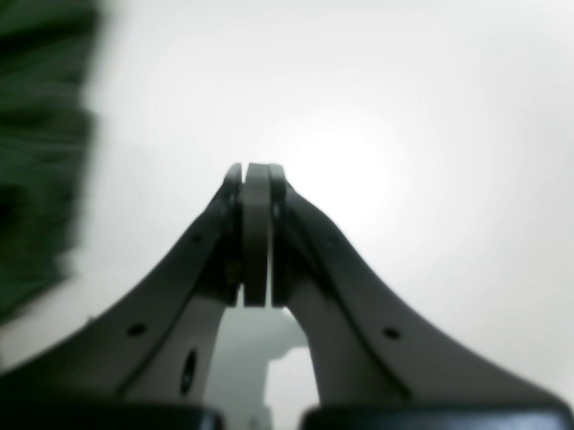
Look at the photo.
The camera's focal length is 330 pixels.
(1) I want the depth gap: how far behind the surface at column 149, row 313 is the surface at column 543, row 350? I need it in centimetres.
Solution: about 16.6 centimetres
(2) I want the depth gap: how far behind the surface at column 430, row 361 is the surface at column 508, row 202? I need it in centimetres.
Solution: about 16.7 centimetres
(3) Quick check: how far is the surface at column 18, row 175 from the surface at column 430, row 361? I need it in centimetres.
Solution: about 25.0 centimetres
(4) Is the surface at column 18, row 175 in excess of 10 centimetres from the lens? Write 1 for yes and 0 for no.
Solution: 1
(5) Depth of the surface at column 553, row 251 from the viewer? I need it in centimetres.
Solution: about 22.3 centimetres
